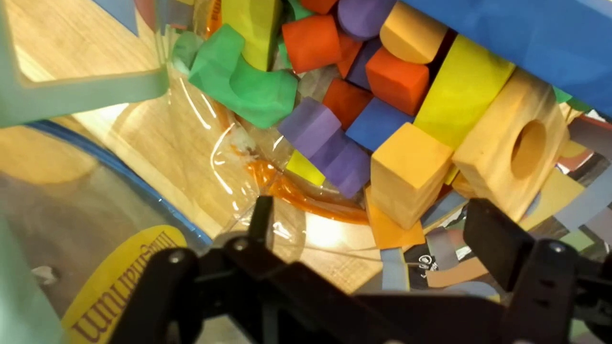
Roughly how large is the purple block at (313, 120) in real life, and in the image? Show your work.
Actual size ≈ 3.6 cm
Endpoints: (291, 143), (327, 108)
Apparent size = √((327 − 291)² + (143 − 108)²) = 50 px
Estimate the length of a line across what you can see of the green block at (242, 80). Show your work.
Actual size ≈ 8.2 cm
Endpoints: (201, 47), (287, 115)
Apparent size = √((287 − 201)² + (115 − 47)²) = 110 px
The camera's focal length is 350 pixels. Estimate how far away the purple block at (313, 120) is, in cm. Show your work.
Distance from the camera = focal length × actual size / apparent size = 350 × 3.6 / 50 = 25.2 cm
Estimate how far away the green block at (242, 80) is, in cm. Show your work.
Distance from the camera = focal length × actual size / apparent size = 350 × 8.2 / 110 = 26.1 cm
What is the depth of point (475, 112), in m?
0.213
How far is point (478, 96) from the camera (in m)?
0.209
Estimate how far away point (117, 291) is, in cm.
21.8
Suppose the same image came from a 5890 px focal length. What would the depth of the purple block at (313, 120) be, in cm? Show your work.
Distance from the camera = focal length × actual size / apparent size = 5890 × 3.6 / 50 = 424.1 cm
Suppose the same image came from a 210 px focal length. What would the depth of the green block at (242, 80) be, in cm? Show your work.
Distance from the camera = focal length × actual size / apparent size = 210 × 8.2 / 110 = 15.7 cm
